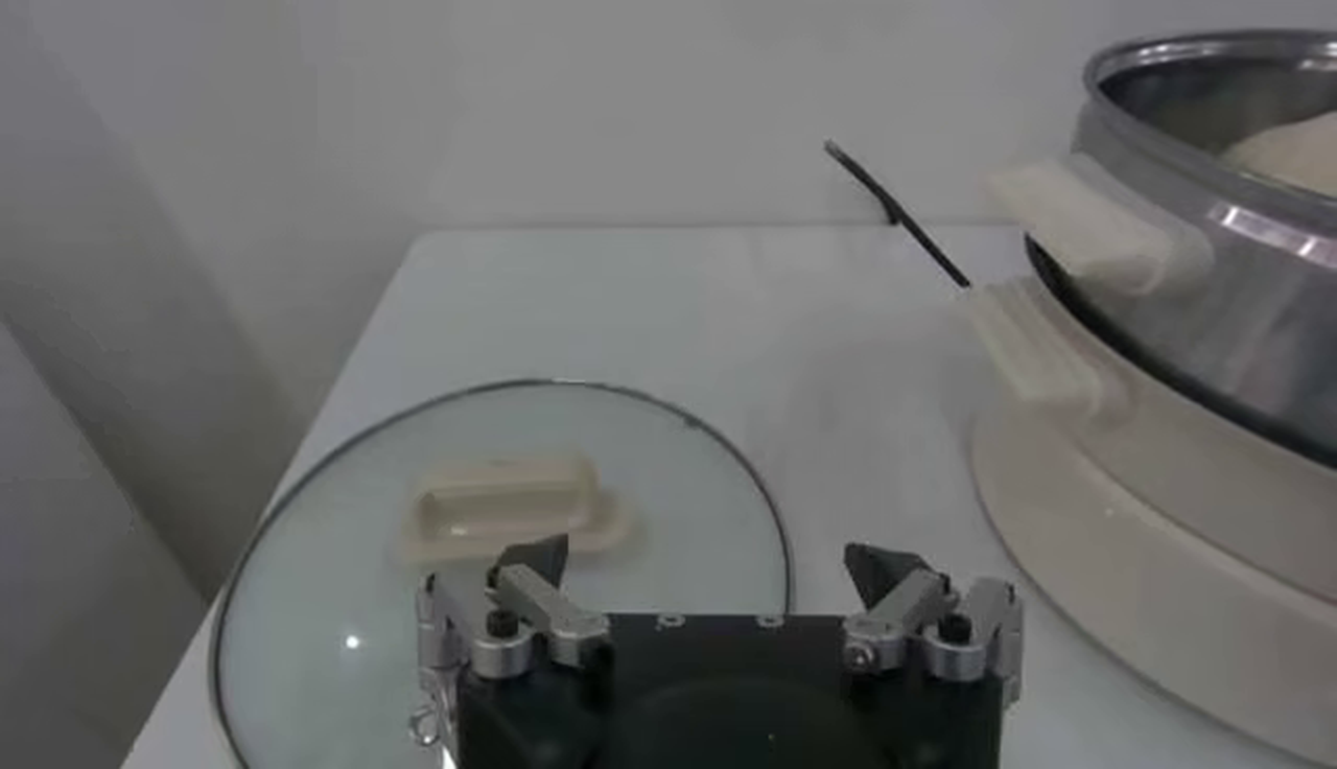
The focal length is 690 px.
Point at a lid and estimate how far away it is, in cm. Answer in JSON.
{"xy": [314, 669], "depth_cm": 31.0}
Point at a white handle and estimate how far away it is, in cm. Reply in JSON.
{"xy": [1120, 243], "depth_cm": 23.7}
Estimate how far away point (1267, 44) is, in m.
0.332
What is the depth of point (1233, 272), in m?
0.226
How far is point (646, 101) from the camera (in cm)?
58.0
